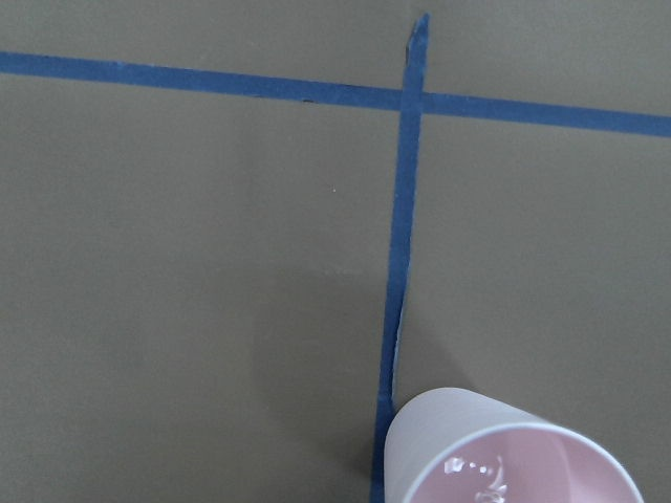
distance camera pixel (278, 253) roughly 22.3 centimetres
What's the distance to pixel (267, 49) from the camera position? roughly 22.5 centimetres
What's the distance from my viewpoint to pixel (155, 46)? roughly 22.3 centimetres
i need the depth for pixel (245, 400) roughly 22.1 centimetres
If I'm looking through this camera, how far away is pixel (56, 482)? roughly 21.7 centimetres
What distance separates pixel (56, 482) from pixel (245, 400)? roughly 9.2 centimetres
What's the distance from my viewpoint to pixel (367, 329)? roughly 22.4 centimetres
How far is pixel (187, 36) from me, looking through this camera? roughly 22.3 centimetres
